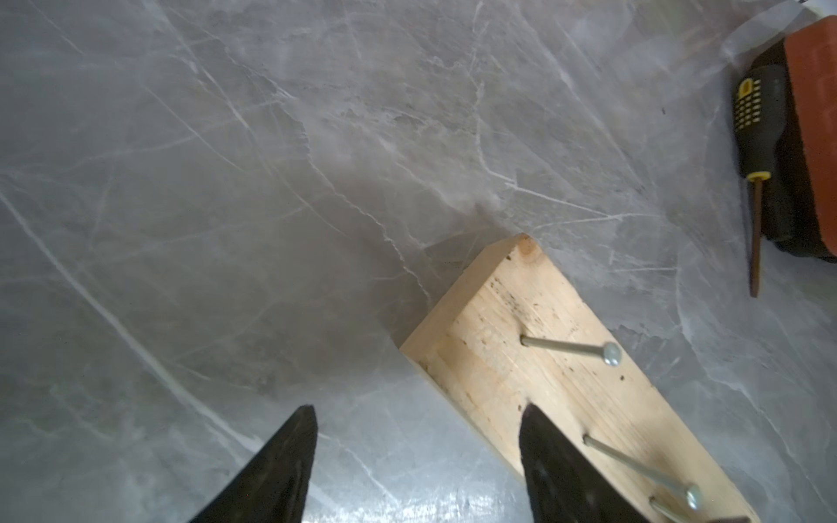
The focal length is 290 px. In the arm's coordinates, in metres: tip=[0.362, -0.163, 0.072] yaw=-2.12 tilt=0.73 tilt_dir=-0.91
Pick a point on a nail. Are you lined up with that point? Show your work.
Nail: pixel (608, 351)
Where the gripper would land if it went straight down: (382, 387)
Offset right in the image ≈ 0.053 m
Offset up in the image ≈ 0.022 m
Image right, in the arm's axes = (cos(yaw), sin(yaw)) = (cos(-2.12), sin(-2.12)) = (-0.522, -0.853)
Image up, in the arm's axes = (-sin(yaw), cos(yaw)) = (0.853, -0.522)
Move = offset right · image right + offset up · image up = 0.053 · (-0.522, -0.853) + 0.022 · (0.853, -0.522) = (-0.009, -0.057) m
Target = tip + move = (0.362, -0.163) + (-0.009, -0.057) = (0.353, -0.220) m
Distance to move = √((-0.009)² + (-0.057)²) = 0.058 m
Lined up (within 0.02 m)? 0.058 ≥ 0.02, so no
